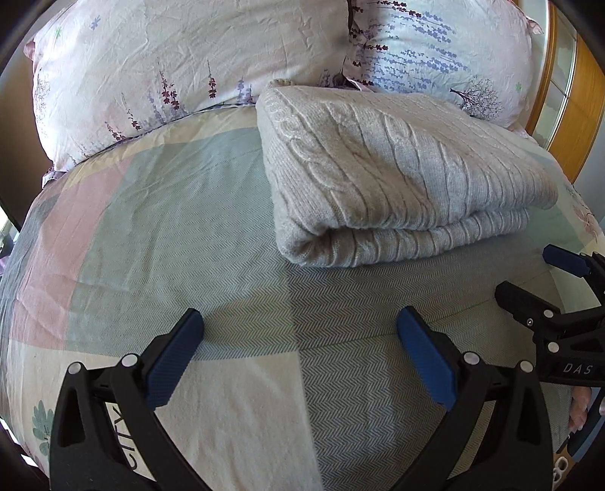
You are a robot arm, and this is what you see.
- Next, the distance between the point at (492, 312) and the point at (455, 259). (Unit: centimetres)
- 4.4 centimetres.
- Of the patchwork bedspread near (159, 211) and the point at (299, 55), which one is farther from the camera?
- The point at (299, 55).
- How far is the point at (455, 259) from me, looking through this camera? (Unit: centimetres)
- 12.7 centimetres.
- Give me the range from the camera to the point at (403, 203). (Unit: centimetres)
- 10.5 centimetres.
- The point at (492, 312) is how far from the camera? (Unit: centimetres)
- 10.2 centimetres.
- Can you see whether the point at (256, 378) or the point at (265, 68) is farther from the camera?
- The point at (265, 68).
